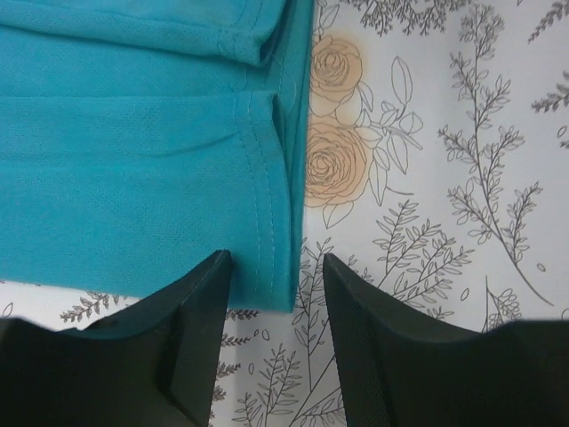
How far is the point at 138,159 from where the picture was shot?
5.99 inches

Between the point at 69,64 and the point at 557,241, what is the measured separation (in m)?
0.228

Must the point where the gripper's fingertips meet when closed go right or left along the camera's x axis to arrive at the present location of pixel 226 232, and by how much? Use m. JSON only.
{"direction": "left", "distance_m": 0.021}

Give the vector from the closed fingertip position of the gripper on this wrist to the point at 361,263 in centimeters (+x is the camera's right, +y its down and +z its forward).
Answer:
(3.8, 0.2, 0.2)

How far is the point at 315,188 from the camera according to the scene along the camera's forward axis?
153 mm

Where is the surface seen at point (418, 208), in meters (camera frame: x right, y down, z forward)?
(0.061, -0.003, 0.150)

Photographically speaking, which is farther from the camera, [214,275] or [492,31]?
[492,31]

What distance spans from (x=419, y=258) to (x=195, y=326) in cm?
10.3

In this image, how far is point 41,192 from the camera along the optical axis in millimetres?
156

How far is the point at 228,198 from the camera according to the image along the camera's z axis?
0.150 m

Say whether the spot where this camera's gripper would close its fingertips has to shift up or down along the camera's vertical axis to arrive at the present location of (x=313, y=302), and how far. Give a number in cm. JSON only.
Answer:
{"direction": "down", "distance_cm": 2.0}

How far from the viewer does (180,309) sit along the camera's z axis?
84mm

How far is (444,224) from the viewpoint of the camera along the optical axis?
149 mm

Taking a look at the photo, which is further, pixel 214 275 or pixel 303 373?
pixel 303 373

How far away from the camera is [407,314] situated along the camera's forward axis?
8.1 centimetres

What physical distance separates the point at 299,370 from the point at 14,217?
146mm

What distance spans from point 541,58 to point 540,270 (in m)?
0.089

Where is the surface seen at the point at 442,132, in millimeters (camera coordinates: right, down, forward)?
(70, -36, 148)

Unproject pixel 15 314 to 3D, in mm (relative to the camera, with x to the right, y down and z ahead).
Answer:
(-125, 46, 164)

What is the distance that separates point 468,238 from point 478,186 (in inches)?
0.90

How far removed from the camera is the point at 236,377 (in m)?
0.157

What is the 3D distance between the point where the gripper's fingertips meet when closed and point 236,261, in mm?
16

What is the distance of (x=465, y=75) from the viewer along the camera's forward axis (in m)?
0.147

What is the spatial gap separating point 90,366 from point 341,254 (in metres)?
0.119
